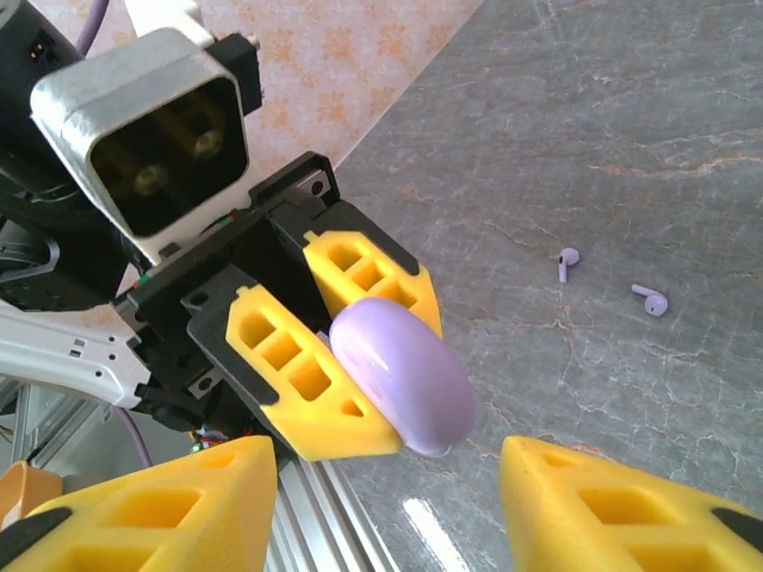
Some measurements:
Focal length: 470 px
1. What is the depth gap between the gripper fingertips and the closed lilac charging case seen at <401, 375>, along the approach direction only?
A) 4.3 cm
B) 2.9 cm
B
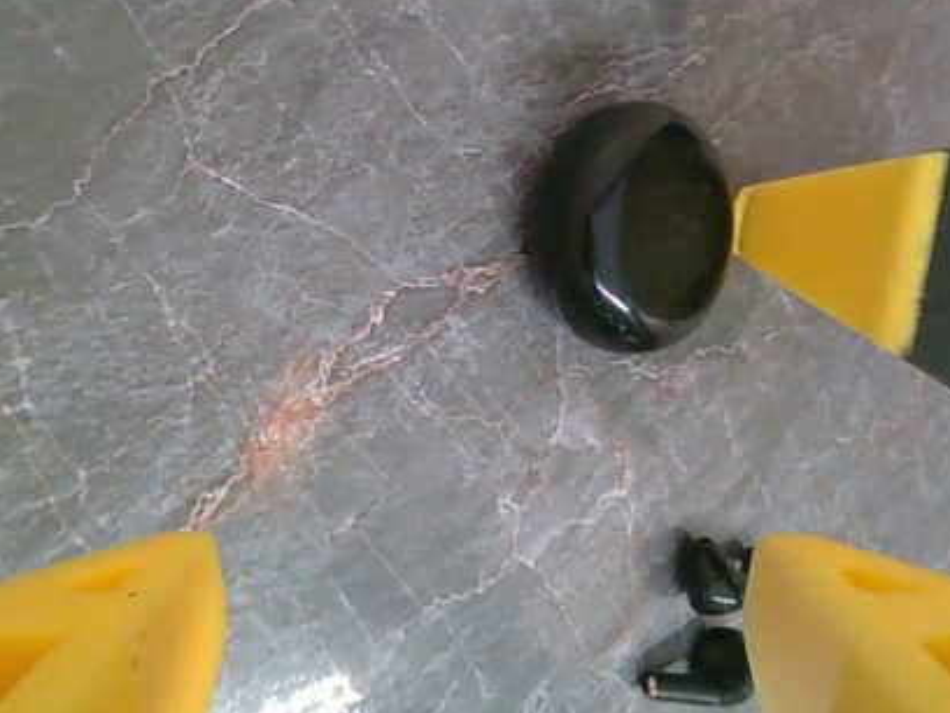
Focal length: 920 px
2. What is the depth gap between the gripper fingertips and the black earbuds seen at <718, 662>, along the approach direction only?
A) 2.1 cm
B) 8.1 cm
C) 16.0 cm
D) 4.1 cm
B
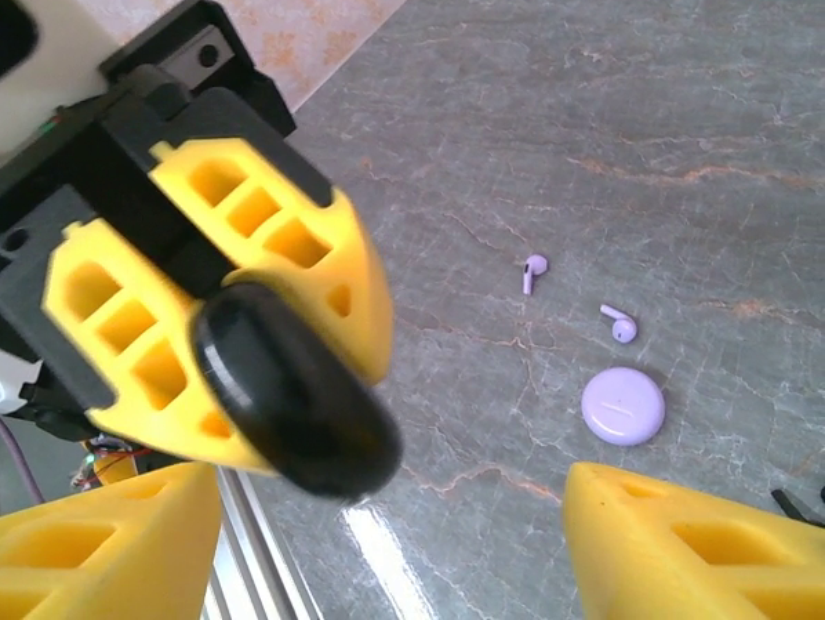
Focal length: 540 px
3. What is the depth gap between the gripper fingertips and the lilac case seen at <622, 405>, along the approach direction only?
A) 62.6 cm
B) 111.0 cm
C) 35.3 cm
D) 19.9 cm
D
